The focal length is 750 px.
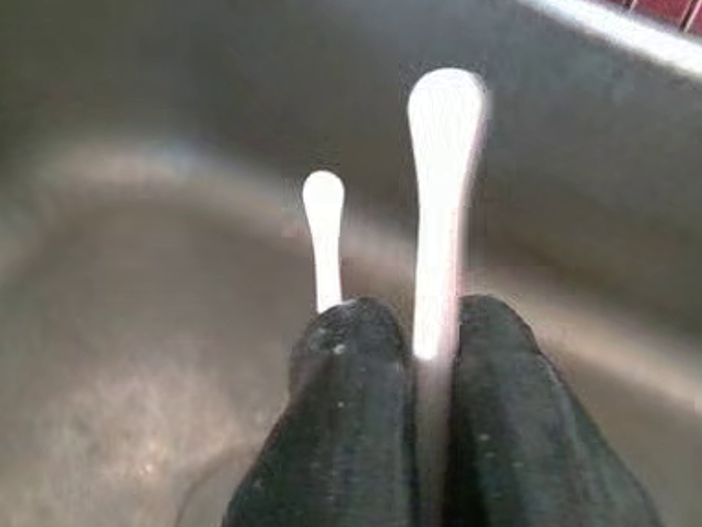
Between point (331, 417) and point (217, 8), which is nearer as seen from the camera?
point (331, 417)

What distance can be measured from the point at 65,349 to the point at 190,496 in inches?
3.06

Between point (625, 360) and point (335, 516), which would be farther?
point (625, 360)

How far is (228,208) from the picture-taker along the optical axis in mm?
331

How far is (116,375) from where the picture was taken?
0.282 meters

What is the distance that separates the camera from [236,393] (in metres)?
0.287

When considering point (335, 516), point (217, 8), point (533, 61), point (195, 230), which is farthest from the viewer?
point (195, 230)

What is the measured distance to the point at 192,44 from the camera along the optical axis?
29.4 centimetres

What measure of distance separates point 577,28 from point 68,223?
0.720 ft

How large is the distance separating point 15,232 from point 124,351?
2.88 inches

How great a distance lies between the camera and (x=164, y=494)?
10.12 inches

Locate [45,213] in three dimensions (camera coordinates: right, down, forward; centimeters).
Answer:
(-13.3, -2.2, 31.6)

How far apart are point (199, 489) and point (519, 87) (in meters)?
0.181

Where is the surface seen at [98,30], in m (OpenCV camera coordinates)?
(-0.100, -0.092, 0.291)

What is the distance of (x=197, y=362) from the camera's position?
292mm

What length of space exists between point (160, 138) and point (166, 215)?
3.4 cm

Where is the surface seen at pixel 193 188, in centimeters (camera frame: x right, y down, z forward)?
(-7.1, -3.4, 33.1)

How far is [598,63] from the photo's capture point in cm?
24.1

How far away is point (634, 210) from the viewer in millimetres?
270

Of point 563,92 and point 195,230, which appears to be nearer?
point 563,92

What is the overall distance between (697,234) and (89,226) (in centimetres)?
24.6

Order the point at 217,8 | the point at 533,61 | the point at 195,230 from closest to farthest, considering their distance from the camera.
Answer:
the point at 533,61 → the point at 217,8 → the point at 195,230

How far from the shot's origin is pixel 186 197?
1.086 ft
